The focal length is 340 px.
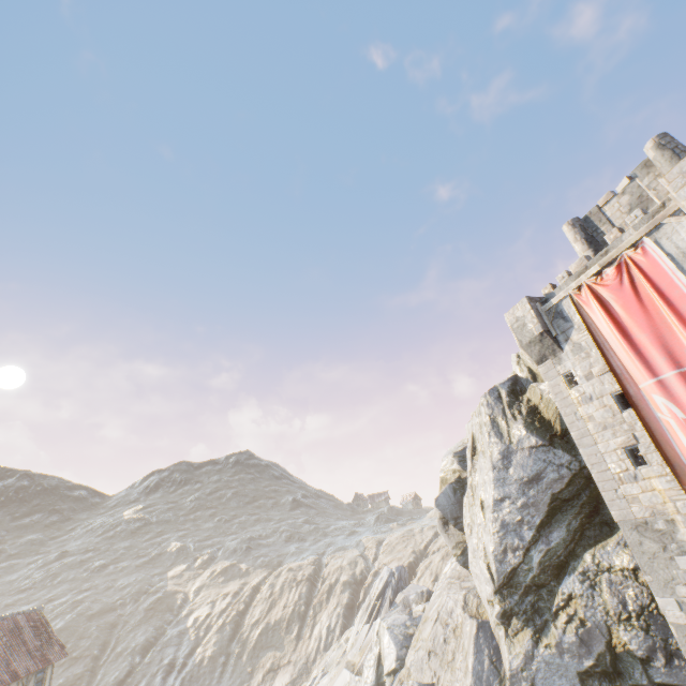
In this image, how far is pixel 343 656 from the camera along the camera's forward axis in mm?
33844

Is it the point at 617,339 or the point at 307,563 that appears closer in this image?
the point at 617,339

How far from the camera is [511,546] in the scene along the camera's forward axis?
659 inches

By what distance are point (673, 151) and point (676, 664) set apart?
66.2ft

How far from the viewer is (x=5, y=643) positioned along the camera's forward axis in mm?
20141

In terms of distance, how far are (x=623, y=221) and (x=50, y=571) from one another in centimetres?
9759

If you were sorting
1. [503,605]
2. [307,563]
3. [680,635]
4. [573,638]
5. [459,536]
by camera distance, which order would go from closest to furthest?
[680,635]
[573,638]
[503,605]
[459,536]
[307,563]

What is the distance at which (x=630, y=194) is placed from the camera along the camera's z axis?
17062mm

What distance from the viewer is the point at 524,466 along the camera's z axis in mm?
17250

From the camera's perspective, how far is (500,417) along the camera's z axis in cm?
1973

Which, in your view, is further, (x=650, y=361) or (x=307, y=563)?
(x=307, y=563)

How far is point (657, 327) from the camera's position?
11484mm

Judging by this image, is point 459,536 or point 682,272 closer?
point 682,272

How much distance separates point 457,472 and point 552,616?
11222 millimetres

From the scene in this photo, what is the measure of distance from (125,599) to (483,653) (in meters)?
60.2

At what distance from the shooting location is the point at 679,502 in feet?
36.1

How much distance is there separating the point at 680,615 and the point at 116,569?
3319 inches

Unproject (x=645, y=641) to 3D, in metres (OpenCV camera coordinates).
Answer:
(11.28, 11.12, 12.78)

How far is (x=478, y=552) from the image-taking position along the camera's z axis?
19.3 metres

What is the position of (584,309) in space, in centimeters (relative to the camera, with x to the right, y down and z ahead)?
(968, -135, 1374)

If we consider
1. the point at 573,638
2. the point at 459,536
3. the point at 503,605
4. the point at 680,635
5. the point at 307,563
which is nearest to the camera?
the point at 680,635

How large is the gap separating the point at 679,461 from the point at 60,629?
2772 inches

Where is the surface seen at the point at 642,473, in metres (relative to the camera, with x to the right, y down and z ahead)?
(10.44, 4.54, 11.95)
